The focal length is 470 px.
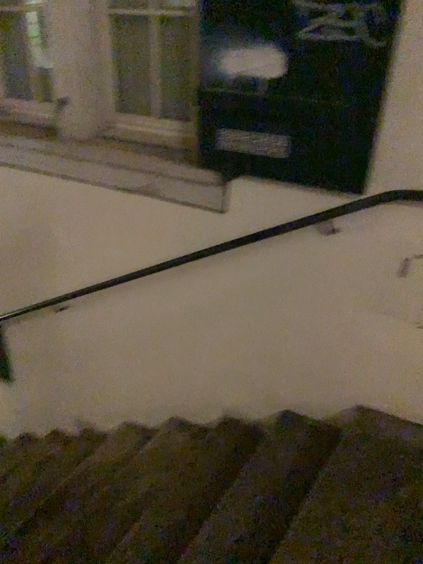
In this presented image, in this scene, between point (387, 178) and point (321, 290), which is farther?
point (321, 290)

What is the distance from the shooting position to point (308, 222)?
1674 millimetres

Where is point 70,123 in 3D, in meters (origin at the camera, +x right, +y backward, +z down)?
(-0.61, -2.03, -0.66)

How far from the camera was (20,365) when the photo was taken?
9.46 ft

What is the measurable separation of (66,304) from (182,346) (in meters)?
0.70

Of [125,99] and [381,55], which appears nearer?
[381,55]

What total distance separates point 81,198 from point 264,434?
133 cm

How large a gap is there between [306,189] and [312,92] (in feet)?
1.04

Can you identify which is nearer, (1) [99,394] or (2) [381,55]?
(2) [381,55]

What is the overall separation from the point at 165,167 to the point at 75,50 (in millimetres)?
645

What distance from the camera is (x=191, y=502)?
1858 mm

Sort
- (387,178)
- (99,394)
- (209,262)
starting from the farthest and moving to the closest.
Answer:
(99,394) → (209,262) → (387,178)

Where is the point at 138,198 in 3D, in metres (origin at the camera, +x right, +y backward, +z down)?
(-0.31, -1.99, -0.33)

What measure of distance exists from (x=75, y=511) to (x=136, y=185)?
4.92ft

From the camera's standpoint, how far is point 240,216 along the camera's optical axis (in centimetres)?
179

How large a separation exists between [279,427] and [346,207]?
0.99 m

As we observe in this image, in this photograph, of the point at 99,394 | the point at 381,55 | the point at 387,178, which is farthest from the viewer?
the point at 99,394

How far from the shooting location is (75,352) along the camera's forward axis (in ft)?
8.51

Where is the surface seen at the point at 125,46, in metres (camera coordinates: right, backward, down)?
(-0.37, -2.01, -0.99)

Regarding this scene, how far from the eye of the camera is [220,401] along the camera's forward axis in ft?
7.33

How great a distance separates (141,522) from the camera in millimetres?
1834

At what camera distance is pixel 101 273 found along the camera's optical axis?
7.38 ft

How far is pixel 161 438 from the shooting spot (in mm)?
2365
